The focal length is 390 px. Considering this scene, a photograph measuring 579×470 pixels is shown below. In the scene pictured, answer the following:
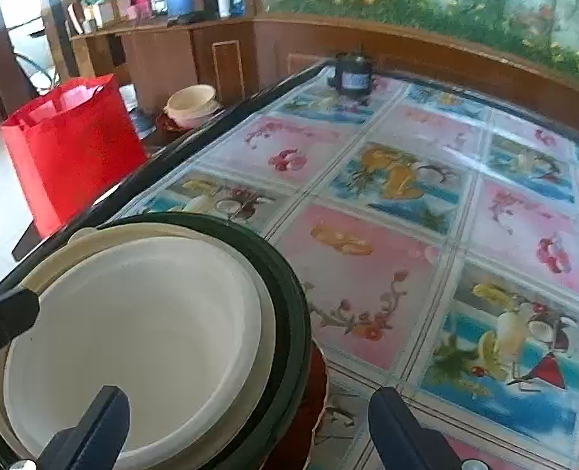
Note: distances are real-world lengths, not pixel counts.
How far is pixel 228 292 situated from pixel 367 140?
33.1 cm

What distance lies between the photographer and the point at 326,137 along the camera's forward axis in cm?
45.2

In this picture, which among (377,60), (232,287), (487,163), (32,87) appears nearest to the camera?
(232,287)

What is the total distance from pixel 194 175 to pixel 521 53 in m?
1.16

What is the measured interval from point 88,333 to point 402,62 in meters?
1.29

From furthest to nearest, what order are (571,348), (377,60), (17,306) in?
(377,60)
(571,348)
(17,306)

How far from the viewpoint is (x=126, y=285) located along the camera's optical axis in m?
0.20

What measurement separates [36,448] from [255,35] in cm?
152.1

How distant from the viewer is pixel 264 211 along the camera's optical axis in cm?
34.5

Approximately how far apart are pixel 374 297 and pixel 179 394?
15.6 cm

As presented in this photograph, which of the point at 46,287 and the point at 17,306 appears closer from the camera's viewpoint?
the point at 17,306

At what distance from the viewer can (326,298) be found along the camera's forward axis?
27.0 centimetres

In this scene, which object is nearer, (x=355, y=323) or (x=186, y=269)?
(x=186, y=269)

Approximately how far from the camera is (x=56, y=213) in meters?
0.60

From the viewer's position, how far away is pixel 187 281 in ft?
0.63

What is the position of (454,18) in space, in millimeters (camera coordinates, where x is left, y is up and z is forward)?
(-558, 732, 1053)

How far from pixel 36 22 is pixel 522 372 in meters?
4.77

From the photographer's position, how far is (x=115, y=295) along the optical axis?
0.635ft

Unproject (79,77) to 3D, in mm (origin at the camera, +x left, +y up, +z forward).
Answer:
(1168, 958, 1859)

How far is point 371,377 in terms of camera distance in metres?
0.22

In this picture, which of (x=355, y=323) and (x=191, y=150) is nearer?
(x=355, y=323)

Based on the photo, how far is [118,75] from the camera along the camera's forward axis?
191.2 cm

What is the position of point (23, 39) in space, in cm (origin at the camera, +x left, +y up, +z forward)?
(264.4, 218.5, 293.7)
